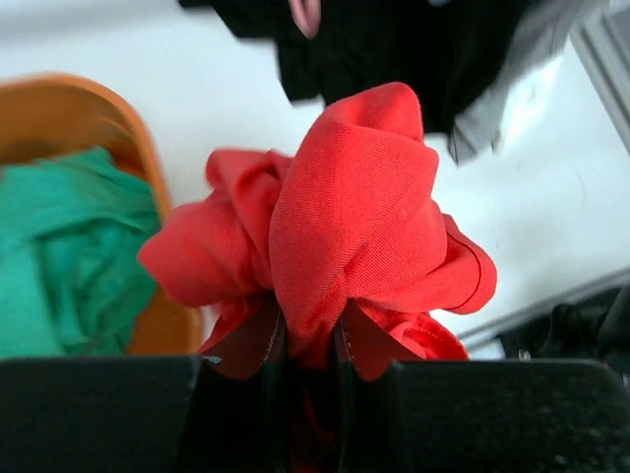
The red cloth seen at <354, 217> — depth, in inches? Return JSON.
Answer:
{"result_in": 4.4}
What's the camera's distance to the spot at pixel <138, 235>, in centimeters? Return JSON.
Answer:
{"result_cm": 37.3}
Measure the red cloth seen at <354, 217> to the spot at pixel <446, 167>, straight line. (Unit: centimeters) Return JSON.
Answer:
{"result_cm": 44.6}
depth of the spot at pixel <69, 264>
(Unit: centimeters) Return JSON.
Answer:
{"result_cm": 32.9}
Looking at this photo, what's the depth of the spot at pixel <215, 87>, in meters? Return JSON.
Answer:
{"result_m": 0.484}
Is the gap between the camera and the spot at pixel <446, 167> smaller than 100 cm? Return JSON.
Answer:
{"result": true}
